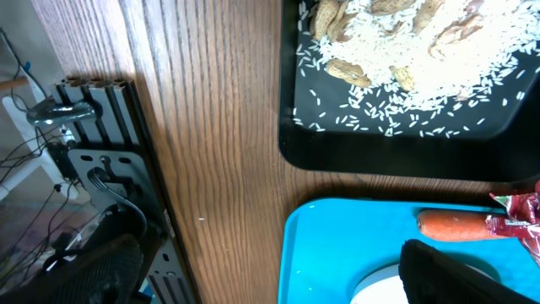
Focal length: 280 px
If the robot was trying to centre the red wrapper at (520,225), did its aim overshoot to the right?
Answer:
No.
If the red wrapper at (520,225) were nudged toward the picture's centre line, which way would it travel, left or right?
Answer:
Left.
